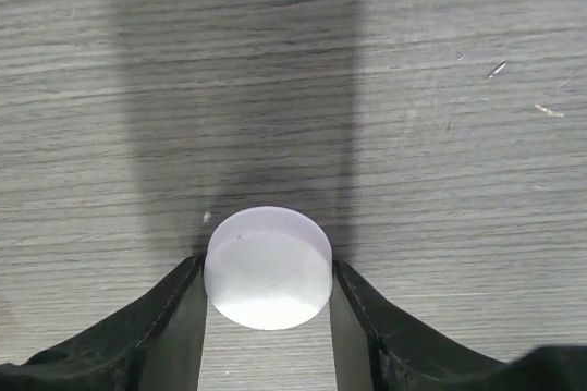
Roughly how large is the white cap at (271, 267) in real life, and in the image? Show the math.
Physical size ≈ 3.7 cm
Edge pixels: (205, 267), (331, 267)
Size in the image = 331 − 205 = 126 px
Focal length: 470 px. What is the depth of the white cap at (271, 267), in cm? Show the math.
Distance from the camera = focal length × physical size / size in the image = 470 × 3.7 / 126 = 13.8 cm
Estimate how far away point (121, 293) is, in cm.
16.0
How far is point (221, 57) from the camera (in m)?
0.113
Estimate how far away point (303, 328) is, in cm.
16.7
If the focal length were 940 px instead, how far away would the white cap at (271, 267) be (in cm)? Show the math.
Distance from the camera = focal length × physical size / size in the image = 940 × 3.7 / 126 = 27.6 cm
